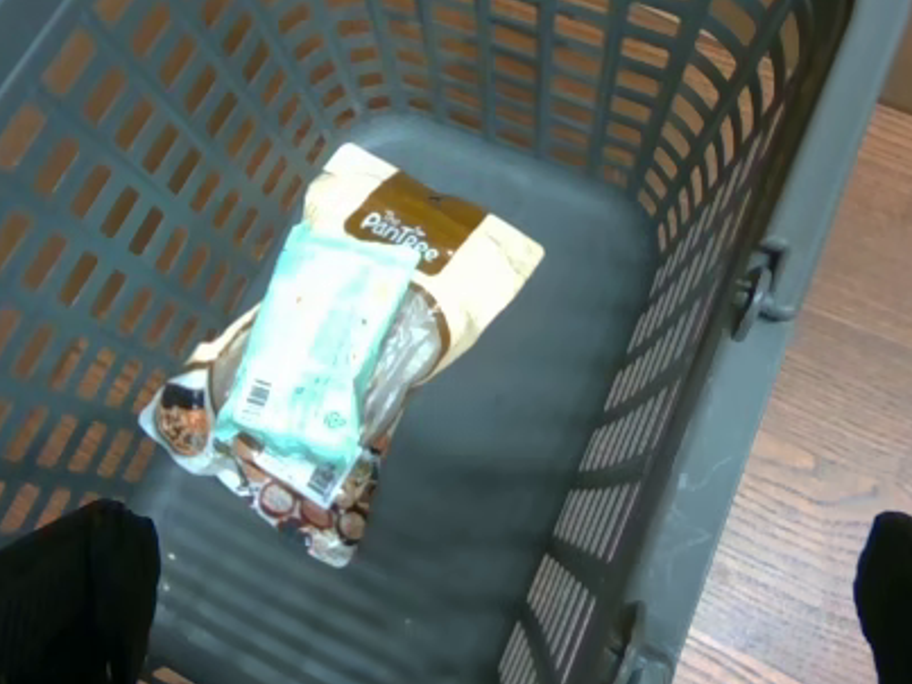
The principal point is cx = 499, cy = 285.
Using a camera-centered coordinate system with x right, y down, z forward, where is the pale blue packet, in inches?
(-3.5, -0.2, 16.5)
